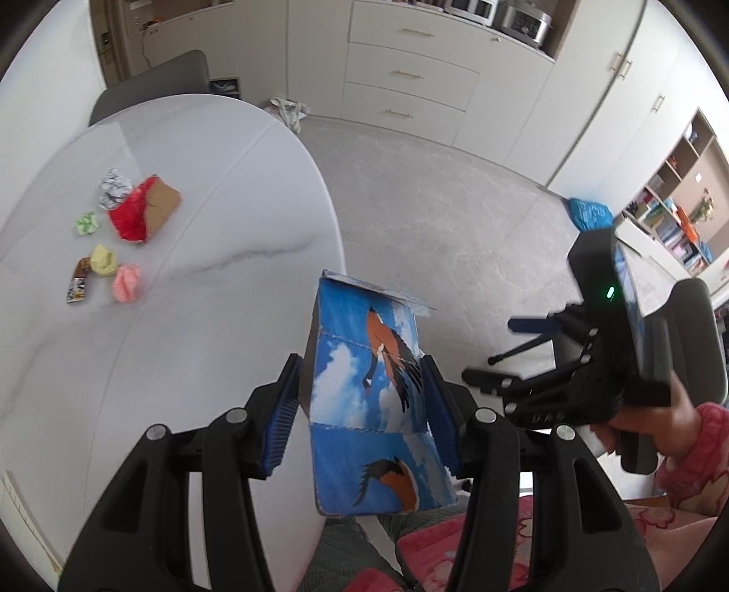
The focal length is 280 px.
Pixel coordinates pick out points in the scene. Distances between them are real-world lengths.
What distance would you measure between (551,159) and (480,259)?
1.062 m

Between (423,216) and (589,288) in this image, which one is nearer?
(589,288)

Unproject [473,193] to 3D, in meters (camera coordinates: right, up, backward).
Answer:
(0.672, 0.612, -1.489)

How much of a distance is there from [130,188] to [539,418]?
1.675 feet

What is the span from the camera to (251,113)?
0.411m

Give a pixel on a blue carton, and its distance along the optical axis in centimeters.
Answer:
(365,396), 8.6 centimeters

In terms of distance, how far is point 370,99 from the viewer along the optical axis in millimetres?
1471

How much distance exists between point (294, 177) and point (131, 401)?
1.055 feet

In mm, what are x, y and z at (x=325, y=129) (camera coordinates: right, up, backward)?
(-228, 1109, -1616)

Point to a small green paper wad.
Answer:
(88, 223)

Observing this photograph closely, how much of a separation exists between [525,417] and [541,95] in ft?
6.105

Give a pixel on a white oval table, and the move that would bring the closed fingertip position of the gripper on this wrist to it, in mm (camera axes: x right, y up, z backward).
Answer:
(192,283), offset (-171, 49, -121)

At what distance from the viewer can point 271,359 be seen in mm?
231

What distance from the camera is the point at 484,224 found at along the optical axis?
4.553 feet

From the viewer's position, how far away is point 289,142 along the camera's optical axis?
0.370m

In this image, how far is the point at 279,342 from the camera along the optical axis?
0.781ft

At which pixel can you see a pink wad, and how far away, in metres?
[126,283], 0.221 metres

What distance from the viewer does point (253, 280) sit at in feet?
0.858

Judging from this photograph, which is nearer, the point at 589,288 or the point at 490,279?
the point at 589,288

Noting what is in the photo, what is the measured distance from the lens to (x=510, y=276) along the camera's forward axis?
125.2cm

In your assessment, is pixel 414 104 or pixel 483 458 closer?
pixel 483 458

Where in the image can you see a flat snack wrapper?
(80, 280)

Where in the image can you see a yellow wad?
(104, 260)
